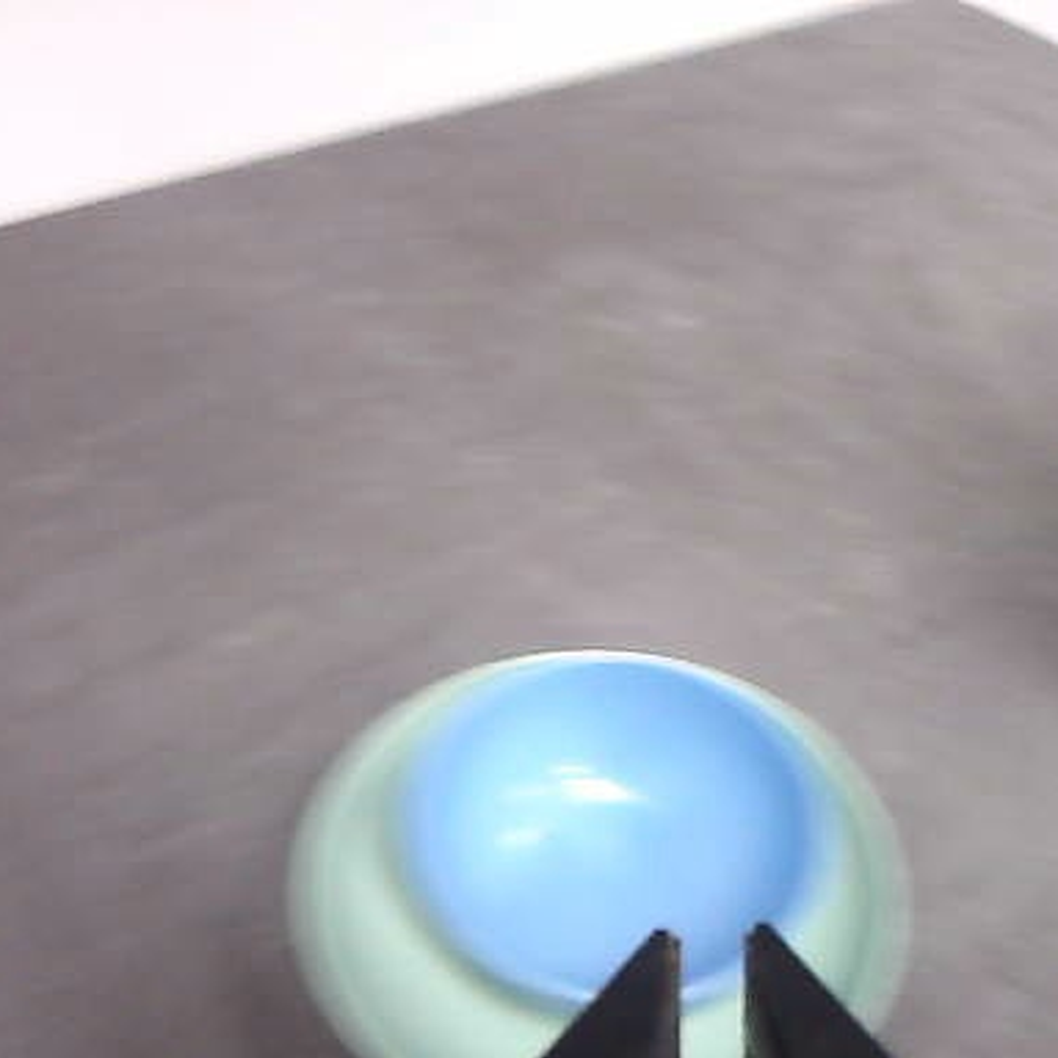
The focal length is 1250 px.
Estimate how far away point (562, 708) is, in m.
0.453
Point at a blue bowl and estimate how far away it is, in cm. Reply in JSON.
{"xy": [603, 799], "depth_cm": 46.3}
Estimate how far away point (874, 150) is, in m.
0.884
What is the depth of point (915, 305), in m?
0.749
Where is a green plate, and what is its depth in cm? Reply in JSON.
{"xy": [446, 1034], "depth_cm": 39.4}
